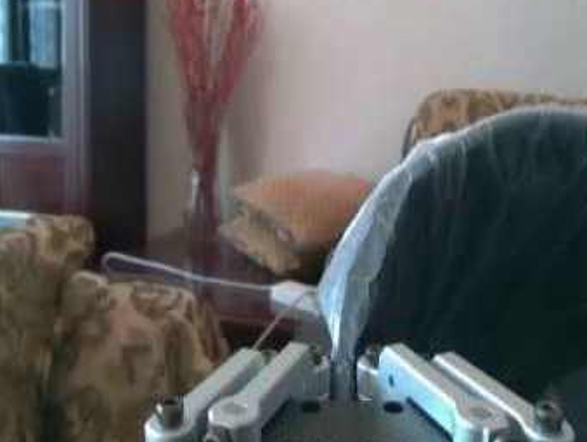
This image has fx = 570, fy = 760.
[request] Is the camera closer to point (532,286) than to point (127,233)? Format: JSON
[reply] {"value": true}
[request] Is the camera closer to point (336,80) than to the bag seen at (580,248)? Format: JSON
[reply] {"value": false}
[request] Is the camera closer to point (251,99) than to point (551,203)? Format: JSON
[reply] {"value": false}
